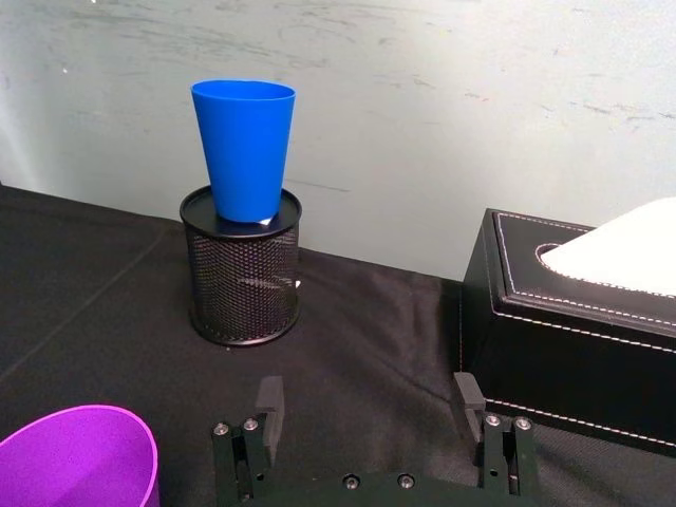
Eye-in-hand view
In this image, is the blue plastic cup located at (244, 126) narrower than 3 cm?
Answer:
no
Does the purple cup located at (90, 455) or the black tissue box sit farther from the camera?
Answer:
the black tissue box
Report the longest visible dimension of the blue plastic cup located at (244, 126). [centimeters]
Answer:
9.5 cm
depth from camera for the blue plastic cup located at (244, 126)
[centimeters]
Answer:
23.2 cm
